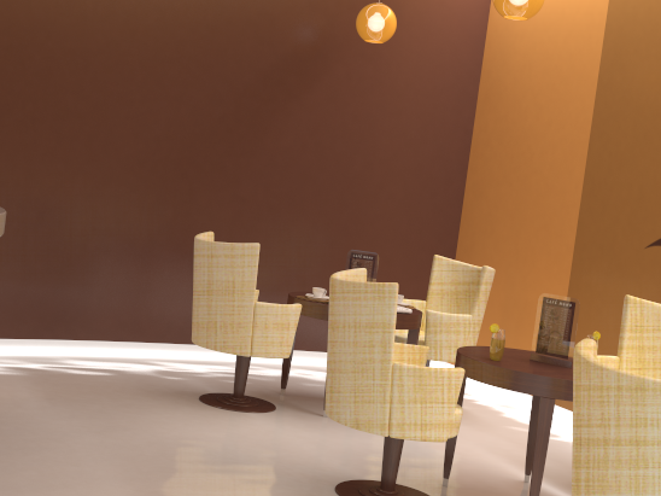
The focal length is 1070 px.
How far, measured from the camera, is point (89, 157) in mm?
7325

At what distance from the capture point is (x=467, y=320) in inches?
284

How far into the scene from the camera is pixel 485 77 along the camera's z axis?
29.0 feet

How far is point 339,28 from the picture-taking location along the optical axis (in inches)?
327

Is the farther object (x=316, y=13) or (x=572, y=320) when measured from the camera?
(x=316, y=13)

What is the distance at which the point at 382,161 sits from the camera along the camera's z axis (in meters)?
8.59

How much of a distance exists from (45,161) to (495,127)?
3.60 meters

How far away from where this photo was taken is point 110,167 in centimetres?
743

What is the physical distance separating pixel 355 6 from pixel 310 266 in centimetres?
206

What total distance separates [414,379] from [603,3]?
13.2 feet

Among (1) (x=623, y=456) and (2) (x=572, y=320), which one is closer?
(1) (x=623, y=456)

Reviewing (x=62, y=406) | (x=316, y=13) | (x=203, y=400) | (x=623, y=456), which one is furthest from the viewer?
(x=316, y=13)

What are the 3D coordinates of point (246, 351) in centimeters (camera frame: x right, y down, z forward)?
(-49, 60, 625)

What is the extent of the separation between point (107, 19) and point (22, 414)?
9.84 feet

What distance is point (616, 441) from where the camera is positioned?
2979 mm

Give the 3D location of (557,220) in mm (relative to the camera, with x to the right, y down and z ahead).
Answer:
(1631, -202, 7794)

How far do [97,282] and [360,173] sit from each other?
230cm

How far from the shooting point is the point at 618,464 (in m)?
2.98

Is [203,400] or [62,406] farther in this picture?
[203,400]

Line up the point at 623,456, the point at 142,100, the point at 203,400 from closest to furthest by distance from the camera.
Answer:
1. the point at 623,456
2. the point at 203,400
3. the point at 142,100

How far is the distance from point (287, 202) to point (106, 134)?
5.15 feet

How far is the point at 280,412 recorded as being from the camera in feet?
21.4

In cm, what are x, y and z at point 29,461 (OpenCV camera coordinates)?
(-134, 95, 472)
